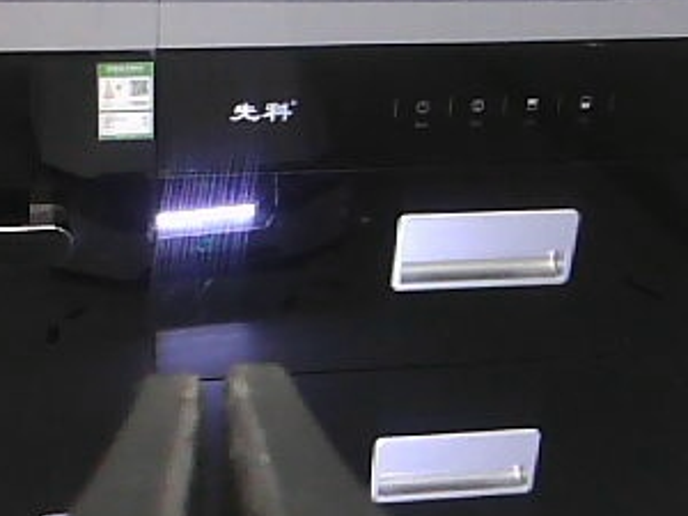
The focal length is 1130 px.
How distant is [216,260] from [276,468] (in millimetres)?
827

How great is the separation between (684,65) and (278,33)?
36.1cm

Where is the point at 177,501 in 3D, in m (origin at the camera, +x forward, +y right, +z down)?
(0.089, -0.013, 0.019)

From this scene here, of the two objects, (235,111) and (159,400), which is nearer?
(159,400)

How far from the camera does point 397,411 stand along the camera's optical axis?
1096 mm

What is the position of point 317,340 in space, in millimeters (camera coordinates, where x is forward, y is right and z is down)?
(991, -23, 71)

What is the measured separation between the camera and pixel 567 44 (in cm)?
94.7

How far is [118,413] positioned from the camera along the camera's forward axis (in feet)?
3.191

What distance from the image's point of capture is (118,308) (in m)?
0.923

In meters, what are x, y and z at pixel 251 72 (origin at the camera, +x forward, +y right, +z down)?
(0.846, -0.069, -0.140)

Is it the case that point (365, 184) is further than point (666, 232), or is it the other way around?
point (666, 232)

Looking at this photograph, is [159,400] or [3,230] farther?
[3,230]

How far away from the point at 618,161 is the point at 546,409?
0.261m

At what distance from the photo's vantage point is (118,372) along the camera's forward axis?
95.6 cm

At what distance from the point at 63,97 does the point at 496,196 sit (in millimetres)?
392

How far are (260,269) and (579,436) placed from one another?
406mm

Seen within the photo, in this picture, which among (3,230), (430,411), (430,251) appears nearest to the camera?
(3,230)

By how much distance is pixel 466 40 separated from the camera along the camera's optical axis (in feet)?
3.024

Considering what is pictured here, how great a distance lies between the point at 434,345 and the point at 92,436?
0.320 metres

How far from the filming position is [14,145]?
32.60 inches

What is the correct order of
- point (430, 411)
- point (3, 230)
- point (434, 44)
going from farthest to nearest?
point (430, 411)
point (434, 44)
point (3, 230)

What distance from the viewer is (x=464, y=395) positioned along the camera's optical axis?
1106 millimetres

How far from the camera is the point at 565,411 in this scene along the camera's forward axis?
1.144 meters
